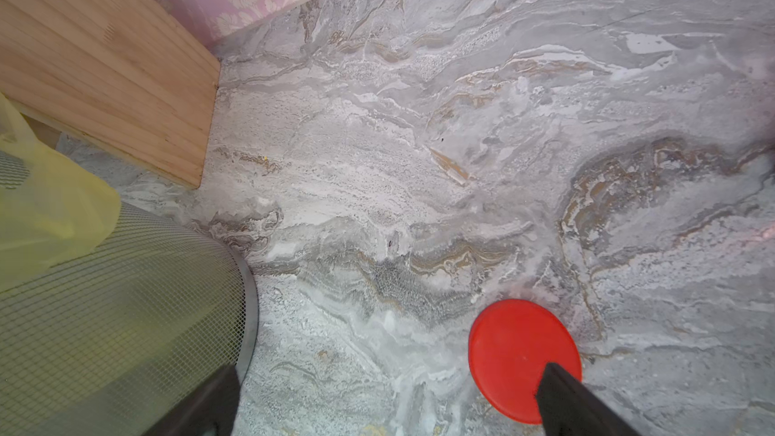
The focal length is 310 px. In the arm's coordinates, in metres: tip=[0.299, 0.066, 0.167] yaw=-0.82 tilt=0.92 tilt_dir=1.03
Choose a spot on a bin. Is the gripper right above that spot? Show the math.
Bin: pixel (88, 342)
Spot straight below the gripper: (456, 365)
Error right in the picture: about -0.186 m
Error up in the picture: about 0.011 m
Picture right, in the arm's axes = (cos(yaw), sin(yaw)) = (cos(-0.82), sin(-0.82)) = (0.682, -0.731)
Picture up, in the arm's axes = (-sin(yaw), cos(yaw)) = (0.731, 0.682)
Move = error right * picture right + error up * picture up = -0.186 * (0.682, -0.731) + 0.011 * (0.731, 0.682) = (-0.119, 0.143) m
Goal = tip + move = (0.299, 0.066) + (-0.119, 0.143) = (0.180, 0.209) m
Distance to move = sqrt((-0.119)^2 + 0.143^2) = 0.186 m
Lined up (within 0.02 m)? 0.186 >= 0.02, so no
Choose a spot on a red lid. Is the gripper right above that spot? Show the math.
Red lid: pixel (520, 355)
Spot straight below the gripper: (456, 365)
Error right in the picture: about 0.045 m
Error up in the picture: about 0.007 m
Picture right, in the arm's axes = (cos(yaw), sin(yaw)) = (cos(-0.82), sin(-0.82)) = (0.682, -0.731)
Picture up, in the arm's axes = (-sin(yaw), cos(yaw)) = (0.731, 0.682)
Move = error right * picture right + error up * picture up = 0.045 * (0.682, -0.731) + 0.007 * (0.731, 0.682) = (0.036, -0.028) m
Goal = tip + move = (0.299, 0.066) + (0.036, -0.028) = (0.335, 0.038) m
Distance to move = sqrt(0.036^2 + (-0.028)^2) = 0.046 m
Lined up (within 0.02 m)? 0.046 >= 0.02, so no
